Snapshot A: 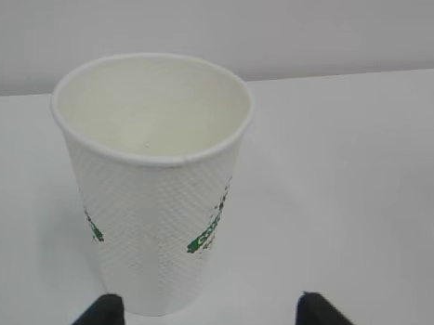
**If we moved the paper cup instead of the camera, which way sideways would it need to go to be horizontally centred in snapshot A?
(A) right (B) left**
(A)

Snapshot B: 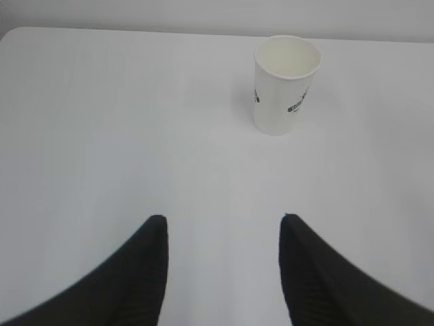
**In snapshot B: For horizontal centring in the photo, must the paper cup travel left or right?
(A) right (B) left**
(B)

